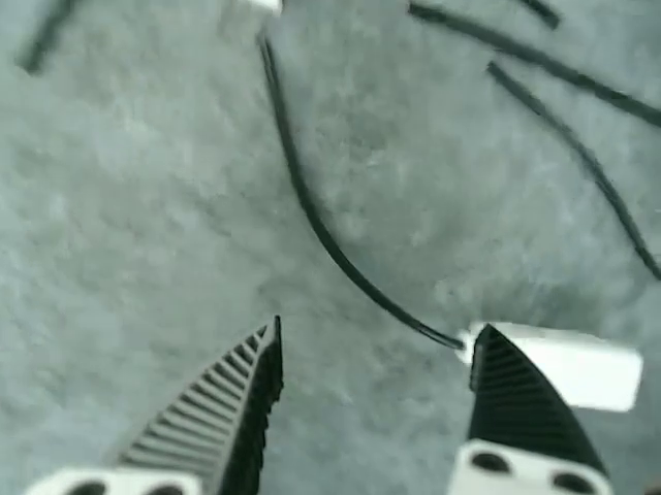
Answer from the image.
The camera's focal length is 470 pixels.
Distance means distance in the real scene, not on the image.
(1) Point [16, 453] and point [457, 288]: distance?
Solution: 15 centimeters
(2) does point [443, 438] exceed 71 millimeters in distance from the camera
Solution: yes
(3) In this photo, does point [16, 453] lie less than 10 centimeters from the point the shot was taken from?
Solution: no
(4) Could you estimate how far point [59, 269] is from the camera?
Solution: 14 centimeters
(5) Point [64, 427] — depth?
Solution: 15 centimeters
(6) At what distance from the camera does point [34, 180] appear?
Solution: 14 centimeters
